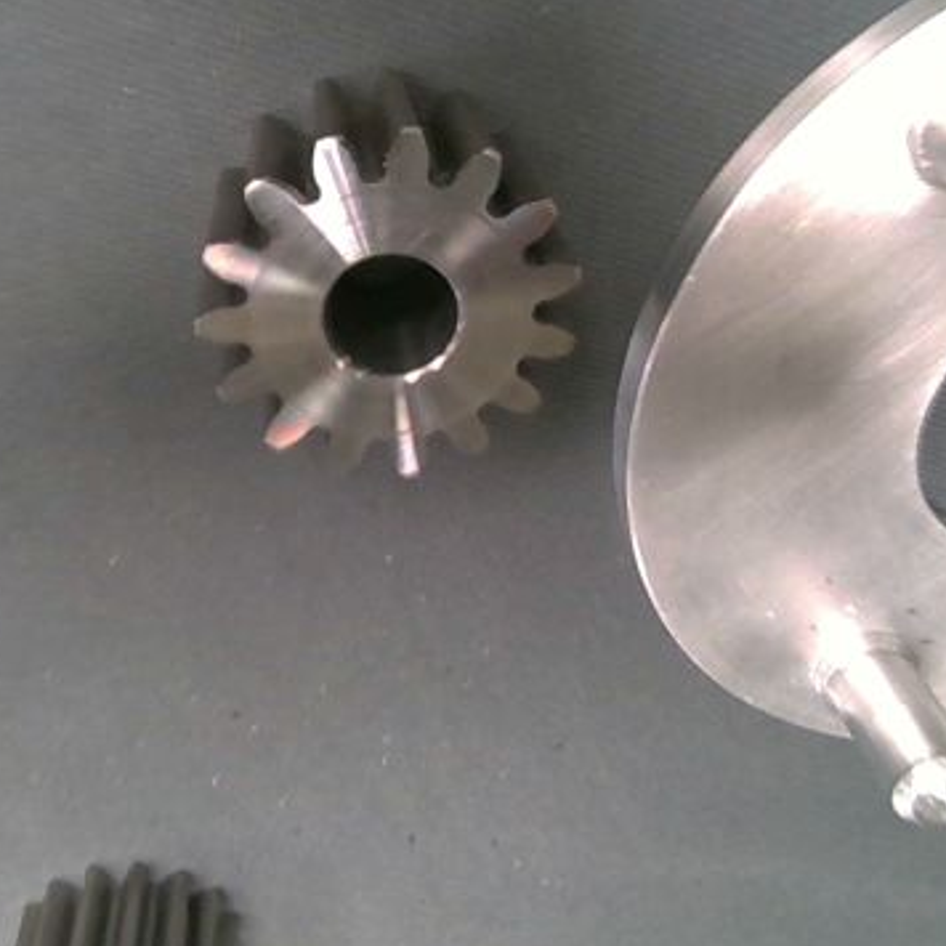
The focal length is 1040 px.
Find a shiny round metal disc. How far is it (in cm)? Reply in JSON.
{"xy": [870, 232], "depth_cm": 12.8}
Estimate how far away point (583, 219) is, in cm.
13.1
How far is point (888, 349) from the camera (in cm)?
13.7
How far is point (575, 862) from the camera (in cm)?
19.7
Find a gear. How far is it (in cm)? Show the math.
Location: (386, 322)
Opposite edges: (272, 447), (498, 156)
Size in the image = sqrt((498 - 272)^2 + (447 - 156)^2) = 368 px
True size: about 4.0 cm
Depth = focal length * true size / size in the image = 1040 * 4.0 / 368 = 11.3 cm
